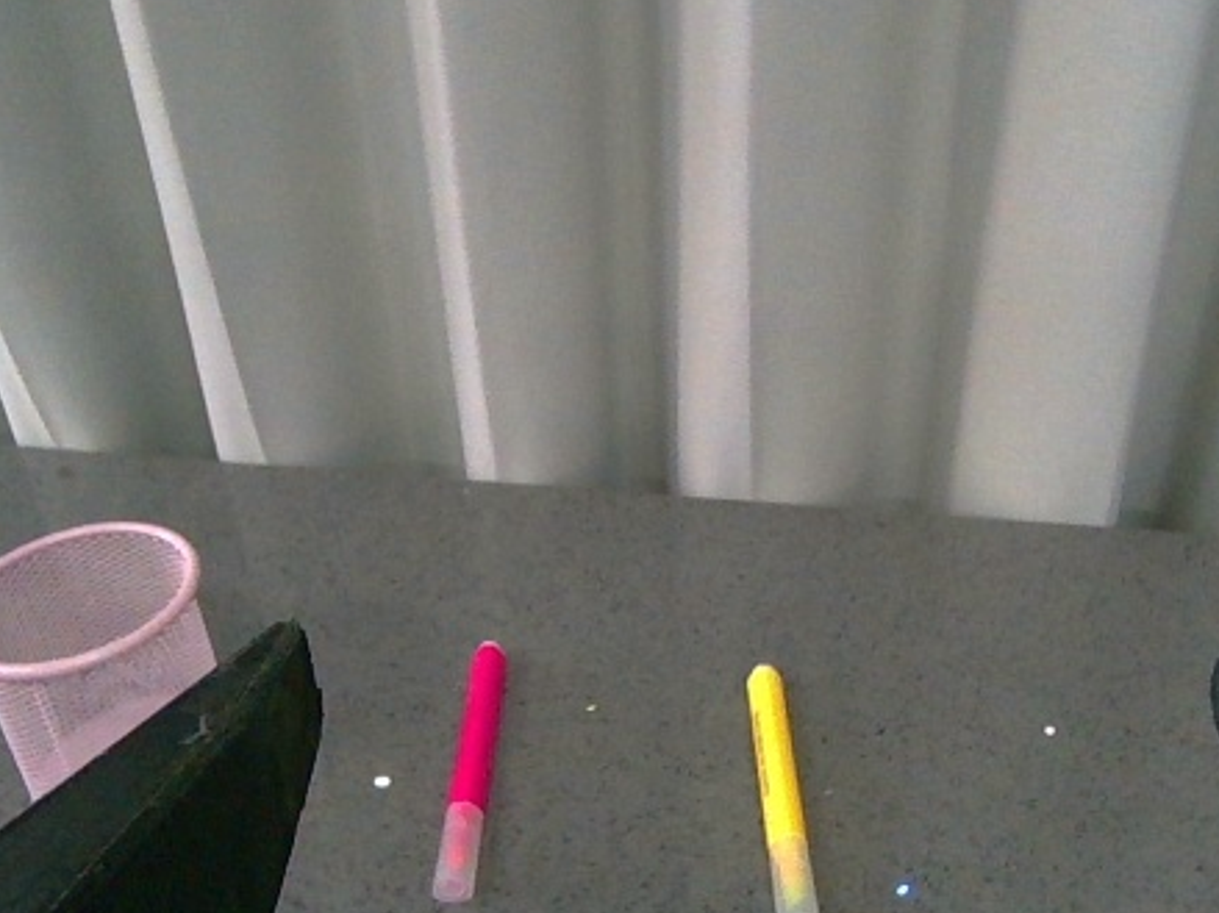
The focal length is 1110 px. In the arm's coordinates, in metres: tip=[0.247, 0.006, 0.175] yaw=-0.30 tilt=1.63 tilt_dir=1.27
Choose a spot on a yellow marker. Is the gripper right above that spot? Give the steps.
Yellow marker: pixel (781, 803)
Where the gripper would land: below the picture
Error right in the picture: about 0.032 m
Error up in the picture: about 0.243 m
Picture right, in the arm's axes = (cos(yaw), sin(yaw)) = (cos(-0.30), sin(-0.30)) = (0.955, -0.296)
Picture up, in the arm's axes = (-sin(yaw), cos(yaw)) = (0.296, 0.955)
Move = error right * picture right + error up * picture up = 0.032 * (0.955, -0.296) + 0.243 * (0.296, 0.955) = (0.102, 0.223) m
New position = tip + move = (0.247, 0.006) + (0.102, 0.223) = (0.349, 0.229) m
Distance to move = sqrt(0.102^2 + 0.223^2) = 0.245 m
Lined up (within 0.02 m)? 0.245 >= 0.02, so no
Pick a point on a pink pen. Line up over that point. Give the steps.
Pink pen: pixel (459, 845)
Where the gripper would land: below the picture
Error right in the picture: about -0.096 m
Error up in the picture: about 0.229 m
Picture right, in the arm's axes = (cos(yaw), sin(yaw)) = (cos(-0.30), sin(-0.30)) = (0.955, -0.296)
Picture up, in the arm's axes = (-sin(yaw), cos(yaw)) = (0.296, 0.955)
Move = error right * picture right + error up * picture up = -0.096 * (0.955, -0.296) + 0.229 * (0.296, 0.955) = (-0.024, 0.247) m
New position = tip + move = (0.247, 0.006) + (-0.024, 0.247) = (0.223, 0.253) m
Distance to move = sqrt((-0.024)^2 + 0.247^2) = 0.248 m
Already lined up (within 0.02 m)? 0.248 >= 0.02, so no
